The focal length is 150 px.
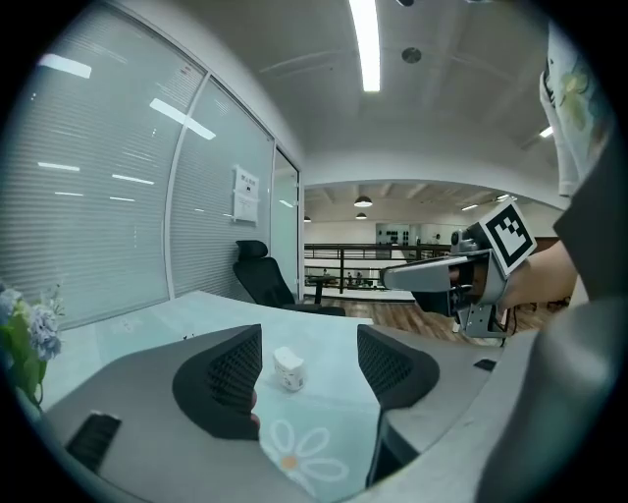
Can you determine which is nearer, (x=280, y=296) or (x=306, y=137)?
(x=280, y=296)

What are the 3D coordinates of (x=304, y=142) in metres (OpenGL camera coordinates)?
(-0.172, 2.242, -2.623)

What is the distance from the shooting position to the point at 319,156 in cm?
261.7

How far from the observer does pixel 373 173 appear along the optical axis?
2386mm

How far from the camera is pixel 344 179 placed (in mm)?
2527

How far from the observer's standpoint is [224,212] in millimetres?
1031

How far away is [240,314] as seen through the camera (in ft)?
1.867

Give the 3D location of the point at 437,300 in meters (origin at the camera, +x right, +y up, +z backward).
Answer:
(0.173, -0.067, -0.165)

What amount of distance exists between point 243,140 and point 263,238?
1.005m

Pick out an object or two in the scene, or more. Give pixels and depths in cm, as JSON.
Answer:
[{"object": "white pot", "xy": [289, 369], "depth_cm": 23.4}]

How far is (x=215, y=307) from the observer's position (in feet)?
2.002

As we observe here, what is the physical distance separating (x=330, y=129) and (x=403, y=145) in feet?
4.902

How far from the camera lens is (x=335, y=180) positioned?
2.573m

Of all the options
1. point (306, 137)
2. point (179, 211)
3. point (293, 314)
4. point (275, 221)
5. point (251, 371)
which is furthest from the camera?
point (306, 137)

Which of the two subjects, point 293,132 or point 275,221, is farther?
point 293,132

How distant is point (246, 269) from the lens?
3.514 ft

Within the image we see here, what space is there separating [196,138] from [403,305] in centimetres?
337.9

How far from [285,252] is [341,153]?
216.3 cm
